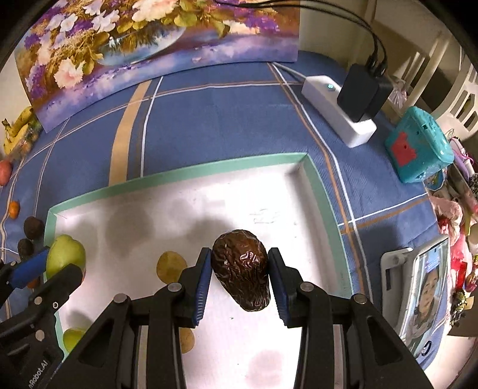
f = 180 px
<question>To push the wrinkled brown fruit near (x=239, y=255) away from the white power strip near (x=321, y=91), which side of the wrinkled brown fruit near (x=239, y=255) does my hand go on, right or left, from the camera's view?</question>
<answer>Right</answer>
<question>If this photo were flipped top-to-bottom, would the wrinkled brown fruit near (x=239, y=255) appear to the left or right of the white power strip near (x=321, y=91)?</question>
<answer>Left</answer>
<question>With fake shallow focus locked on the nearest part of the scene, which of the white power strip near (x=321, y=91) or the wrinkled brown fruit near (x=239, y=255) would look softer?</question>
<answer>The white power strip</answer>
